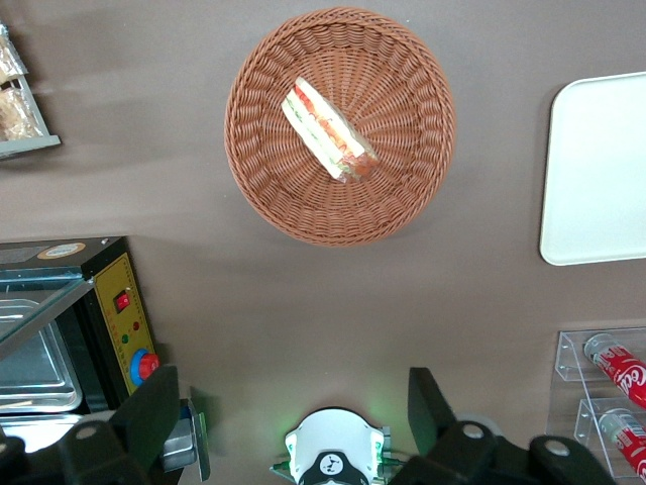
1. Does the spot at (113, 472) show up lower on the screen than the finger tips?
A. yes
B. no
A.
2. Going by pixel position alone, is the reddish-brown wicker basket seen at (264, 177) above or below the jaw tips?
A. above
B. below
A.
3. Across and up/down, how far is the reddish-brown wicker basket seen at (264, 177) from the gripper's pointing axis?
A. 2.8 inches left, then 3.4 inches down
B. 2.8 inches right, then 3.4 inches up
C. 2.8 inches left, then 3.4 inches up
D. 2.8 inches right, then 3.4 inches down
C.
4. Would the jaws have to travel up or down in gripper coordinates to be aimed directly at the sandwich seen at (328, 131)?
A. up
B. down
A.
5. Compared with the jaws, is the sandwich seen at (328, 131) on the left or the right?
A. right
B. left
A.
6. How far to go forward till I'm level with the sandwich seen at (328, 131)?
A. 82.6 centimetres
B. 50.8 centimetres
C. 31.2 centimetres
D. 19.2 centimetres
C.
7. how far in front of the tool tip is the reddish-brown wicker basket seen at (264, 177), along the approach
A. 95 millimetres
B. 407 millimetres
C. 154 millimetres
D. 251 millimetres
B.
